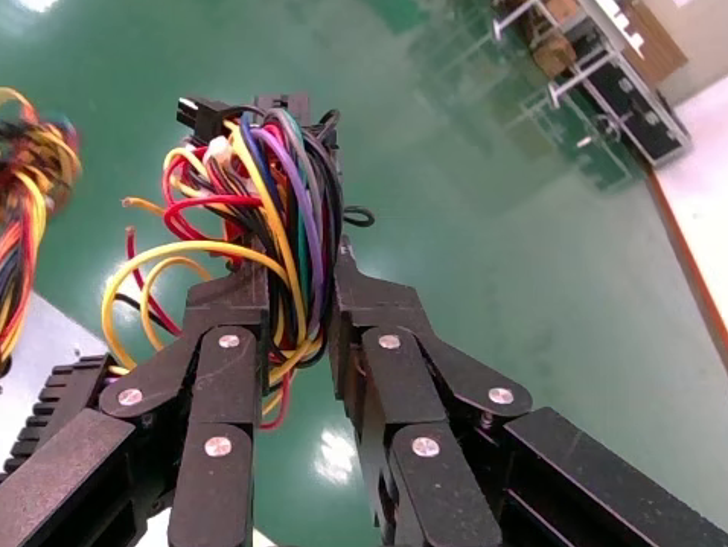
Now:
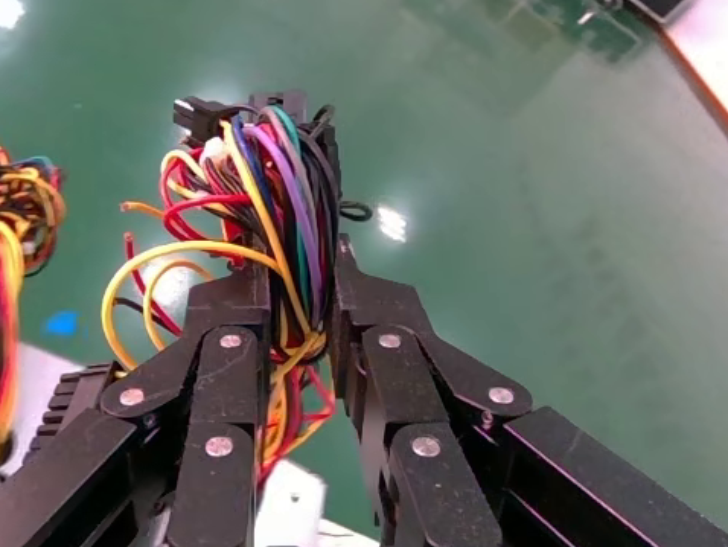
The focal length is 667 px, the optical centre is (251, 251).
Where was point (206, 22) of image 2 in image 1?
[231, 56]
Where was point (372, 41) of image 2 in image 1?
[381, 113]
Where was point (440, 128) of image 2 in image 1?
[426, 210]
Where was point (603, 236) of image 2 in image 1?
[554, 349]
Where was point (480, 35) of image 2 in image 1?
[483, 133]
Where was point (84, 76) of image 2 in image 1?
[104, 77]
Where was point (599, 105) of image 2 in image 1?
[578, 226]
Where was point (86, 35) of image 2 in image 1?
[115, 40]
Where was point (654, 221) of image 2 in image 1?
[604, 346]
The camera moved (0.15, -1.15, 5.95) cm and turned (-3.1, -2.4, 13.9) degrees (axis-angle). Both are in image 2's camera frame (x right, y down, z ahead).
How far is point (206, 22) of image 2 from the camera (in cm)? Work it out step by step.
In image 1: (231, 56)
Lens distortion: small
Without the rotation = (231, 56) rotated by (3.1, 2.4, -13.9) degrees = (207, 24)
Shift in y = 24 - 22 = 2 px, too small to triangulate
Depth ≈ 261.4 cm
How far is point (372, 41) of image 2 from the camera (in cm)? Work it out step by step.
In image 1: (381, 113)
Lens distortion: small
Without the rotation = (381, 113) rotated by (3.1, 2.4, -13.9) degrees = (370, 43)
Shift in x = 370 - 372 = -2 px, too small to triangulate
Depth ≈ 340.8 cm
